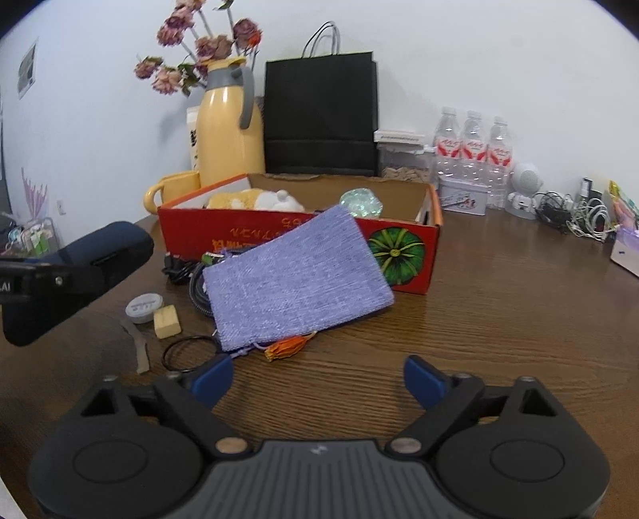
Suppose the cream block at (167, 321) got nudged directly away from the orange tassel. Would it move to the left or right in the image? Left.
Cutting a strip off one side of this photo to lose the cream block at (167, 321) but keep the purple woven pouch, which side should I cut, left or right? Left.
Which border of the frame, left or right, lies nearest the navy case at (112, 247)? Left.
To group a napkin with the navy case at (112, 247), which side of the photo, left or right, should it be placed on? Left.
